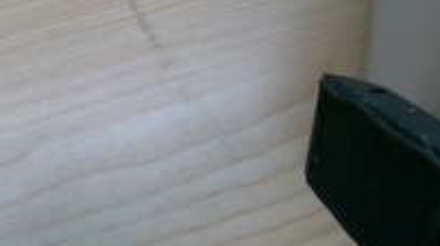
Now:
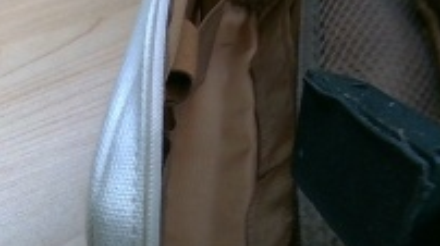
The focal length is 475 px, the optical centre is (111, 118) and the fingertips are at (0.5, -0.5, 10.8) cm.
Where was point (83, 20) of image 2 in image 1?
out of view
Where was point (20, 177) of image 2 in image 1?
[240, 42]
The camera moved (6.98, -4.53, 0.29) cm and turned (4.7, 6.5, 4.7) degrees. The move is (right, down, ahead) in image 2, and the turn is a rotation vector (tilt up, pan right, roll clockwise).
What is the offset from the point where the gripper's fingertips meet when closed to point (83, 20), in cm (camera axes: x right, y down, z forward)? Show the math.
Same point in image 1: out of view, so can't triangulate
Estimated depth ≈ 27.1 cm
Right of the camera = (x − centre x) × depth / focal length = (83 − 111) × 27.1 / 475 = -1.6 cm
Down from the camera = (y − centre y) × depth / focal length = (20 − 118) × 27.1 / 475 = -5.6 cm
Offset = (right, down, depth) − fingertips = (-1.6, -5.6, 27.1) − (0.5, -0.5, 10.8) = (-2.1, -5.1, 16.3) cm
Between the fingers? no
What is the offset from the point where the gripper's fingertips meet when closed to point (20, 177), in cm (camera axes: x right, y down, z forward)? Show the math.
Same point in image 1: (240, 42)
Lens distortion: small
Without the rotation = (240, 42) rotated by (-4.7, -6.5, -4.7) degrees = (178, 75)
Shift in x = 178 − 20 = 158 px
Pixels from centre = 178 − 111 = 67 px
Depth = (focal length × move right − pixels from centre × move ahead) / shift = (475 × 6.98 − 67 × 0.29) / 158 = (3315.5 − 19.43) / 158 = 3296.07 / 158 = 20.9 cm
Right of the camera = (x − centre x) × depth / focal length = (20 − 111) × 20.9 / 475 = -4.0 cm
Down from the camera = (y − centre y) × depth / focal length = (177 − 118) × 20.9 / 475 = 2.6 cm
Offset = (right, down, depth) − fingertips = (-4.0, 2.6, 20.9) − (0.5, -0.5, 10.8) = (-4.5, 3.1, 10.1) cm
Between the fingers? no
